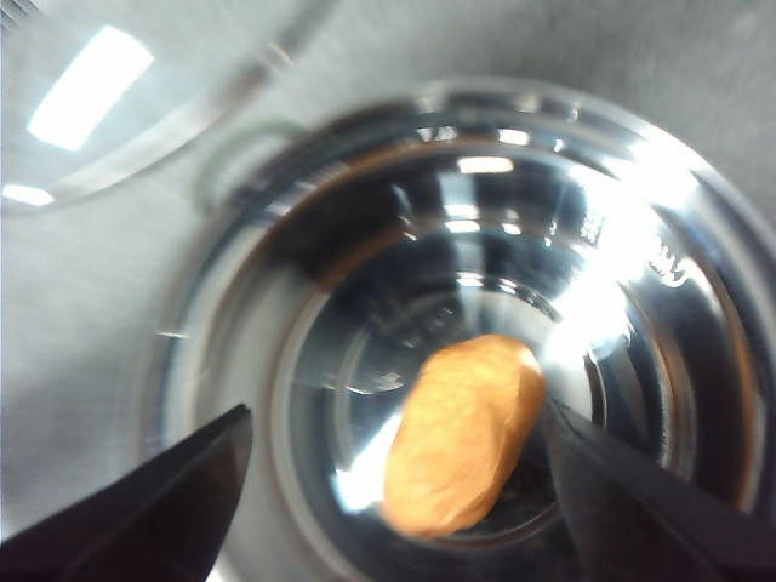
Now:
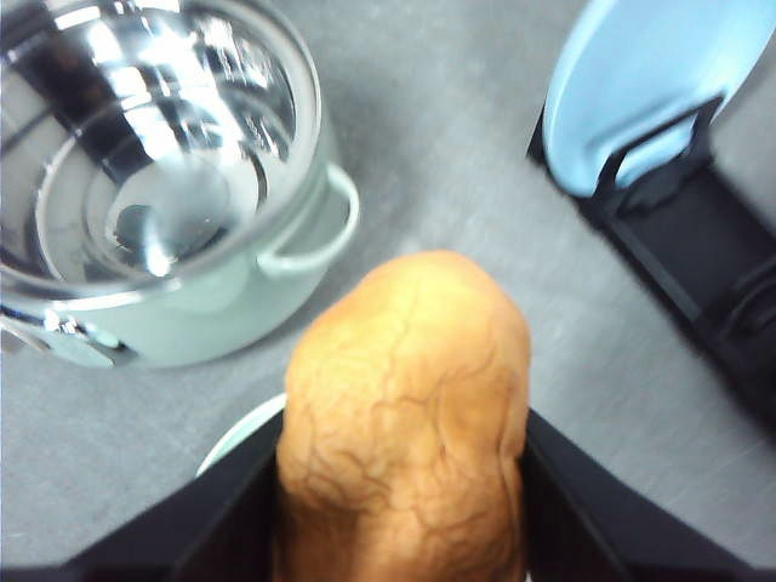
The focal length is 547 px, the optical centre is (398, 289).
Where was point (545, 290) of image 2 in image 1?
out of view
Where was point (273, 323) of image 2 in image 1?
out of view
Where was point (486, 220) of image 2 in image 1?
out of view
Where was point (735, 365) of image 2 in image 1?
out of view
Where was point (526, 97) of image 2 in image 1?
out of view
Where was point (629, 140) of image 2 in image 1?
out of view
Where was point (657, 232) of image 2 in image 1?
out of view
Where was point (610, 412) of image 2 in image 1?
out of view
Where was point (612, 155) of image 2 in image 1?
out of view
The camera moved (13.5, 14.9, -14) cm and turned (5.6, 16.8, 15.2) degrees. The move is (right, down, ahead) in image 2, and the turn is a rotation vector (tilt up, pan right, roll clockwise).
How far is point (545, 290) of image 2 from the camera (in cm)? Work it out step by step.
Match in image 1: out of view, so can't triangulate
Depth by eye ≈ 42.3 cm
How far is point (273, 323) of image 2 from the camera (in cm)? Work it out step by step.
Match in image 1: out of view, so can't triangulate
Depth by eye ≈ 37.4 cm
